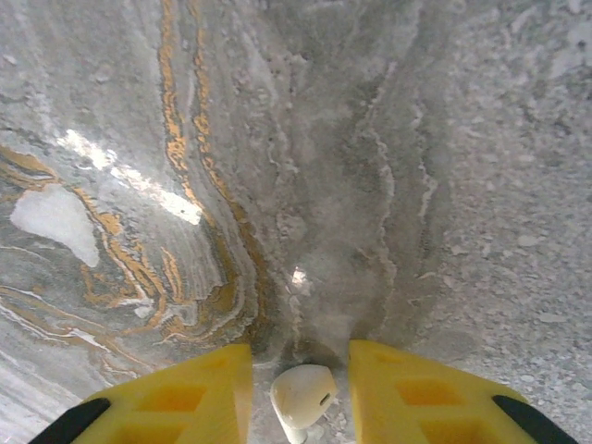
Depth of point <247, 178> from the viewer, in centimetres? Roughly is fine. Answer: ~7 cm
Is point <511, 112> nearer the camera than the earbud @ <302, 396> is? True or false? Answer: true
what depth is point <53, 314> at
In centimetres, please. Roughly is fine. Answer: ~10 cm
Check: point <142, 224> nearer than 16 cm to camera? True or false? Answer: true
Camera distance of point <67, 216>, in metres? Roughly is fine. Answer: ~0.08 m
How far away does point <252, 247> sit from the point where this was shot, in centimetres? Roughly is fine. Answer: ~8 cm
